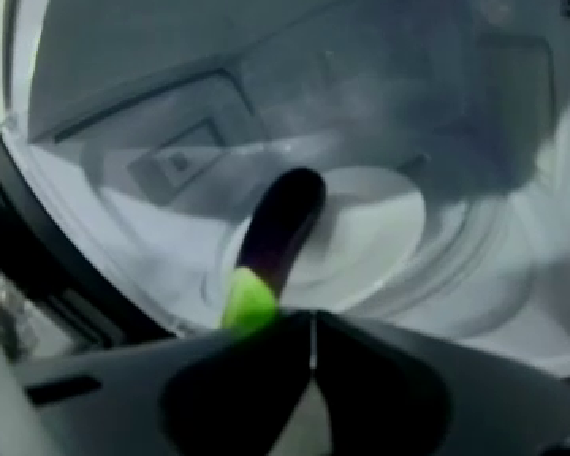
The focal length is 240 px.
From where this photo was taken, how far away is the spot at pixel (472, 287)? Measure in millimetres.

92 mm

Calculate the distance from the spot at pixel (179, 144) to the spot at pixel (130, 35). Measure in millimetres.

128 mm

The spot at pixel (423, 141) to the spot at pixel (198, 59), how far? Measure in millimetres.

255 mm

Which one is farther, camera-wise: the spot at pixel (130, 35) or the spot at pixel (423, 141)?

the spot at pixel (423, 141)

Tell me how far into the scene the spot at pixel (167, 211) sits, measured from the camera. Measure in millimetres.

227 mm

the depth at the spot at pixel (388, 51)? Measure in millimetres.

195 mm

